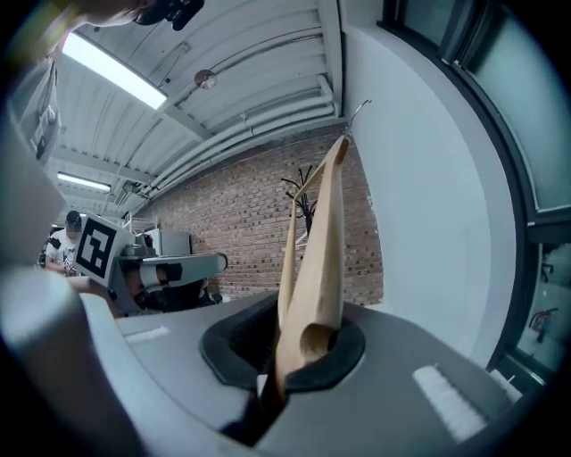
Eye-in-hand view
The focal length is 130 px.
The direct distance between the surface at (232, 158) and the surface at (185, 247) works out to 151 centimeters.
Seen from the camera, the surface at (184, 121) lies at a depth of 116 centimeters.
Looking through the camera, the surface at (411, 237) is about 69 centimeters away.
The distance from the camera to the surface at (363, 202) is 127 centimeters.
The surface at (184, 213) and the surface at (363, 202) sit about 266 centimeters from each other.
